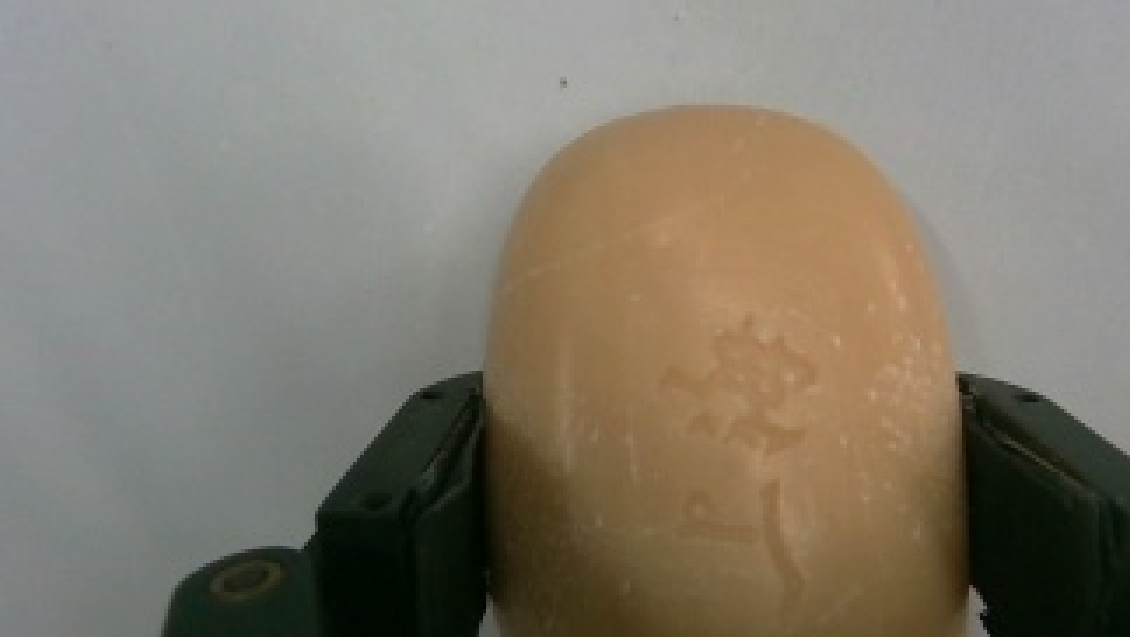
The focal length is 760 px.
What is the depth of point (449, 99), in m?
0.115
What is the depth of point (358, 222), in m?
0.112
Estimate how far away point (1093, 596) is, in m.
0.068
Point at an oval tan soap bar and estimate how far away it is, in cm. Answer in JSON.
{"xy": [725, 498], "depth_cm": 7.4}
